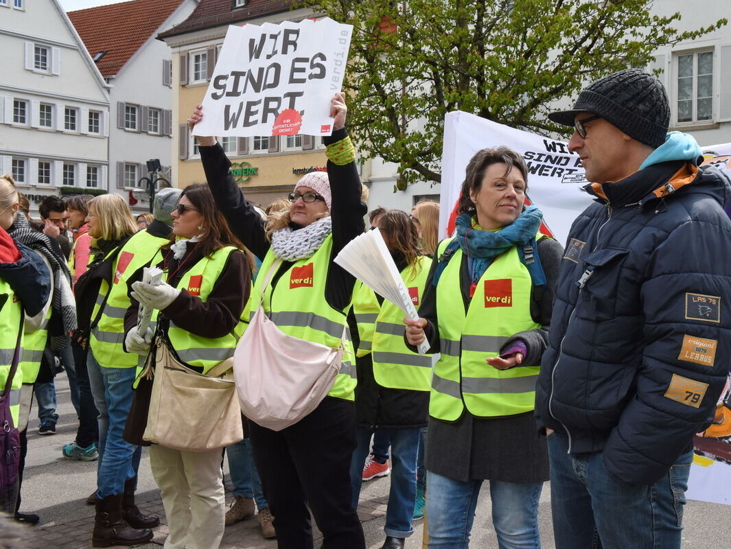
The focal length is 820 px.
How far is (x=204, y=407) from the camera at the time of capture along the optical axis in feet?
13.3

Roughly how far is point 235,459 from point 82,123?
38.5 m

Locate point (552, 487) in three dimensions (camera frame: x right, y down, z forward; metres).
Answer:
(0.64, 0.73, 2.79)

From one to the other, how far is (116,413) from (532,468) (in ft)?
9.42

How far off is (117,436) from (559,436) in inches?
125

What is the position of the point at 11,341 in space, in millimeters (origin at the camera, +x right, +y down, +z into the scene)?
(-1745, 330, 4031)

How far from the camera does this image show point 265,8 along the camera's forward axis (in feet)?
102

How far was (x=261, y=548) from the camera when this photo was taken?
4.86 metres

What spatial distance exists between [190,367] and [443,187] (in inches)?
73.6

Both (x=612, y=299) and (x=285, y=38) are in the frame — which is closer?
(x=612, y=299)

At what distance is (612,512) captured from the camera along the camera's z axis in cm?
247

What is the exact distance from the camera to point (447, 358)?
339 centimetres

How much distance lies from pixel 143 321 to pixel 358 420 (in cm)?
144

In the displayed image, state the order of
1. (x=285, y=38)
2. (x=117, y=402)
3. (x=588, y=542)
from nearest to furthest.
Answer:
(x=588, y=542), (x=285, y=38), (x=117, y=402)

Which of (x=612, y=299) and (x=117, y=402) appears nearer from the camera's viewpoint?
(x=612, y=299)

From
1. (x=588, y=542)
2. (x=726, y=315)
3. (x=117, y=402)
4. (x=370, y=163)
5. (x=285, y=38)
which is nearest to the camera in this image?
(x=726, y=315)

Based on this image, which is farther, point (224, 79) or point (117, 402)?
point (117, 402)

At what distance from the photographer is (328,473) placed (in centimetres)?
353

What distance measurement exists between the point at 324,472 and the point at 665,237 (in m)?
1.84

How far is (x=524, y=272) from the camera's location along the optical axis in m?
3.26

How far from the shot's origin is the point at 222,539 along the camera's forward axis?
4.96 meters

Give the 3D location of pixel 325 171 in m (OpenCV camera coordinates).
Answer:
(-0.20, -0.50, 3.99)

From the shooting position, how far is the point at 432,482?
333 centimetres
